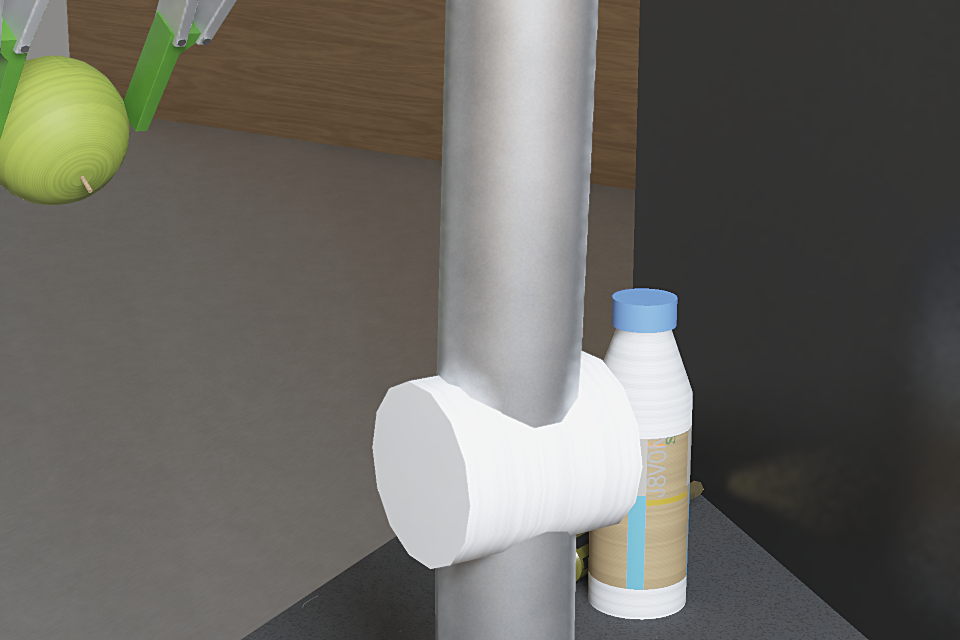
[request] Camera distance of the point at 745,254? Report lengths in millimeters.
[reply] 1024 mm
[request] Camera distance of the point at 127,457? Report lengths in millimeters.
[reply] 3425 mm
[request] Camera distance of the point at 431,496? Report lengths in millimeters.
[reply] 695 mm
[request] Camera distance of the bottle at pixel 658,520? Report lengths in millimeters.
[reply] 935 mm
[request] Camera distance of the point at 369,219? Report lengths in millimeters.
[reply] 5126 mm
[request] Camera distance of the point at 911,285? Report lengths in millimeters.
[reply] 862 mm
